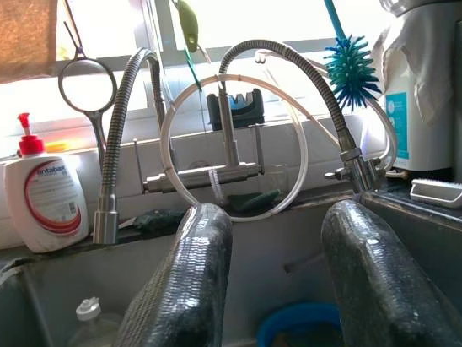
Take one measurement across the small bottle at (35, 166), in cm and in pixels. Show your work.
True size ≈ 18.9 cm
Opposite edges: (20, 115), (60, 248)
Apparent size = sqrt((60 - 20)^2 + (248 - 115)^2) = 139 px
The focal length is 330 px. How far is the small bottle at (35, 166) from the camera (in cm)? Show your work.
Distance from the camera = focal length * true size / apparent size = 330 * 18.9 / 139 = 44.9 cm
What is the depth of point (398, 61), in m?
0.49
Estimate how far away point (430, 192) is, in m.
0.45
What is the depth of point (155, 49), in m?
0.49
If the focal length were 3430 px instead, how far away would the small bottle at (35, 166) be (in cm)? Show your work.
Distance from the camera = focal length * true size / apparent size = 3430 * 18.9 / 139 = 466.4 cm
